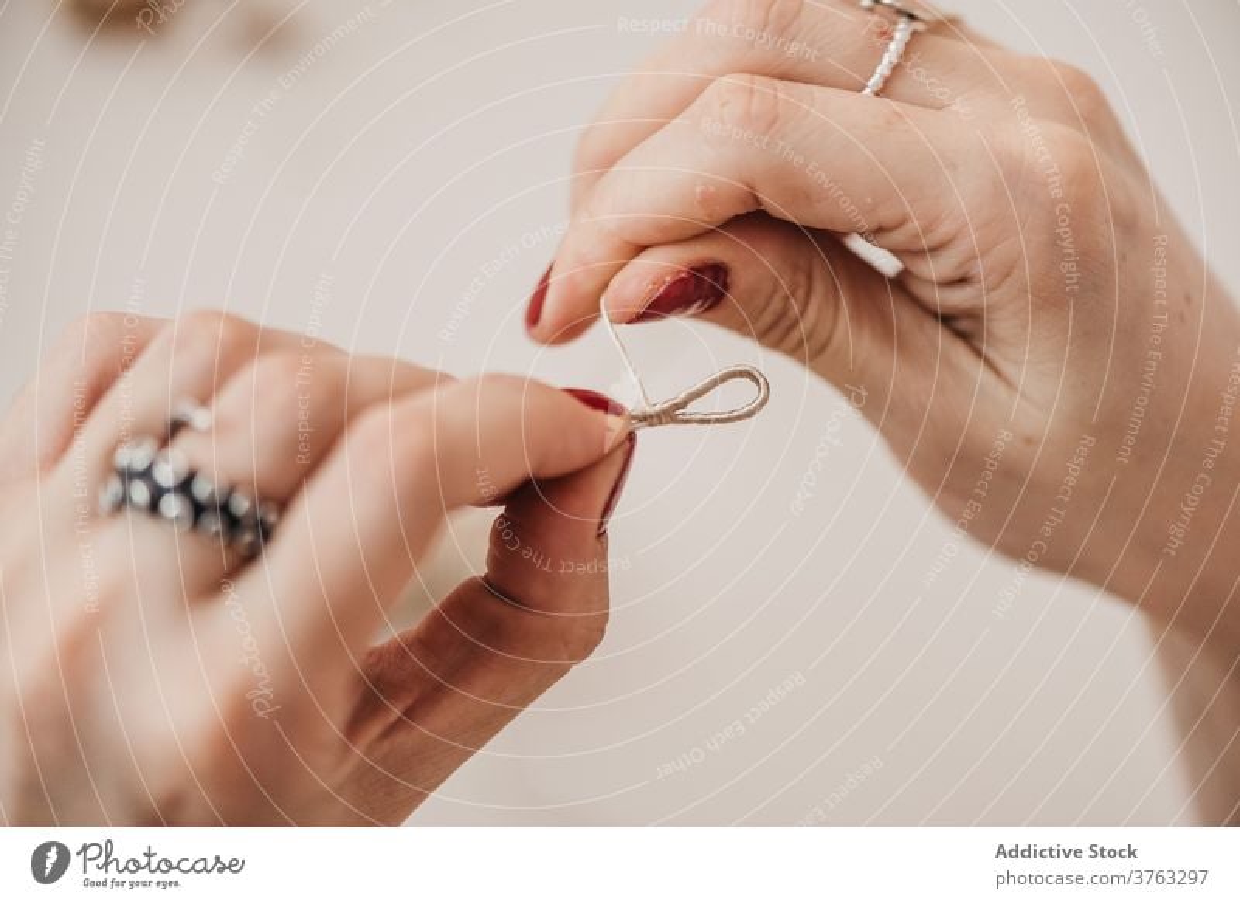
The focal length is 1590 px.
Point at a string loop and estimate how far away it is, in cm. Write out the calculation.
Pixel: (690, 395)
Endpoints: (625, 369), (758, 411)
Apparent span = √((758 − 625)² + (411 − 369)²) = 139 px
True span ≈ 1.7 cm
Depth = focal length × true span ÷ apparent span = 1590 × 1.7 ÷ 139 = 19.4 cm
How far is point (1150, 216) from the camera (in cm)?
20.8
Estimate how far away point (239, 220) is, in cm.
19.5
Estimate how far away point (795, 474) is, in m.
0.211
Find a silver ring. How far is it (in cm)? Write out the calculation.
Pixel: (186, 490)
Endpoints: (115, 453), (270, 536)
Apparent span = √((270 − 115)² + (536 − 453)²) = 176 px
True span ≈ 2.0 cm
Depth = focal length × true span ÷ apparent span = 1590 × 2.0 ÷ 176 = 18.1 cm
